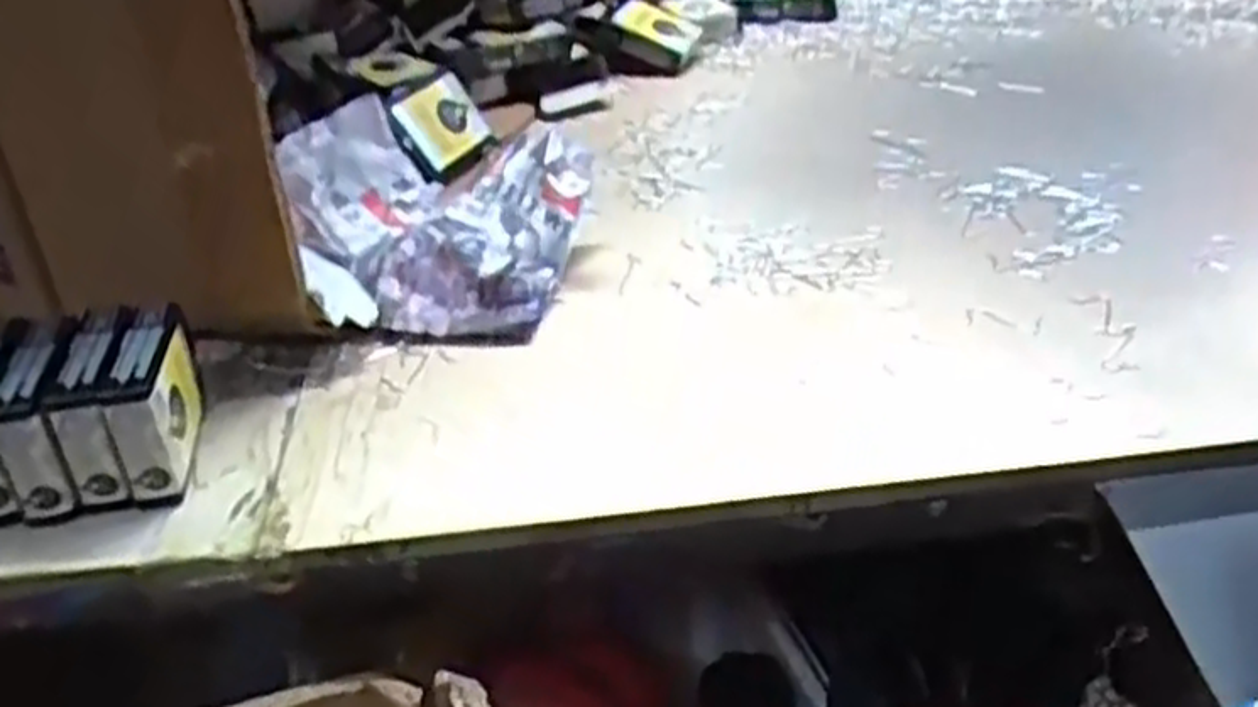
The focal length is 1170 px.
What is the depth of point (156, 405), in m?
0.48
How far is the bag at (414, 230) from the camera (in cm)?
62.0
